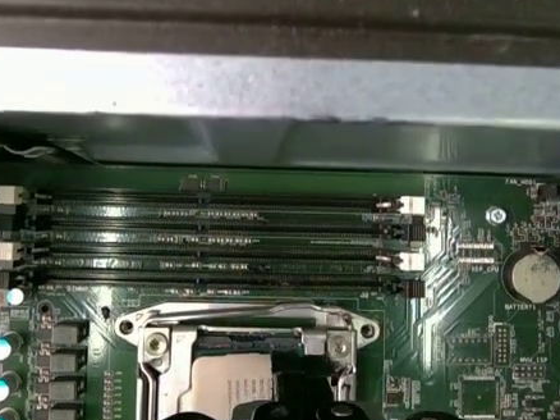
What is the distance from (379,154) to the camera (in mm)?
170

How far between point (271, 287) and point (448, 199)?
0.080 m

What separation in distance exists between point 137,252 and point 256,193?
2.03 inches

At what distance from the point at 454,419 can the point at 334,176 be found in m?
0.108

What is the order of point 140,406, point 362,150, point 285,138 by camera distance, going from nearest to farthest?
1. point 285,138
2. point 362,150
3. point 140,406

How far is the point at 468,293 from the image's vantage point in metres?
0.206

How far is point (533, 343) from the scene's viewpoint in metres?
0.208

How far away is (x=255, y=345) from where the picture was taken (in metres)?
0.196

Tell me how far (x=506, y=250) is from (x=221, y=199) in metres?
0.117

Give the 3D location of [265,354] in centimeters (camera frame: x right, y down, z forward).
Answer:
(-0.6, 5.4, 19.4)

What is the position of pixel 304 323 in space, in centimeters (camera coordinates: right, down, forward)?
(1.0, 4.4, 19.9)

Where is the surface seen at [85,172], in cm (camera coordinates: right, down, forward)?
(-7.7, -1.5, 19.7)

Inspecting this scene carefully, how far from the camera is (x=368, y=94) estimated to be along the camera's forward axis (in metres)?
0.053

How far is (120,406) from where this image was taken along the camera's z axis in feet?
0.647

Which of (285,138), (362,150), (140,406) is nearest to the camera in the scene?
(285,138)

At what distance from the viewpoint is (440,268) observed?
20.6cm

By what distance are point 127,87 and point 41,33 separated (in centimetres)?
1.1

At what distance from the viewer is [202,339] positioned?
0.196 meters

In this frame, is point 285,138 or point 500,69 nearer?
point 500,69

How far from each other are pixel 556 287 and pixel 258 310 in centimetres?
11.8

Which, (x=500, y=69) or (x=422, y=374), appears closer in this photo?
(x=500, y=69)

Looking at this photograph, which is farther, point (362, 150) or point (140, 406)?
point (140, 406)

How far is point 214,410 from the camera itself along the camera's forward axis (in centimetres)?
19.1
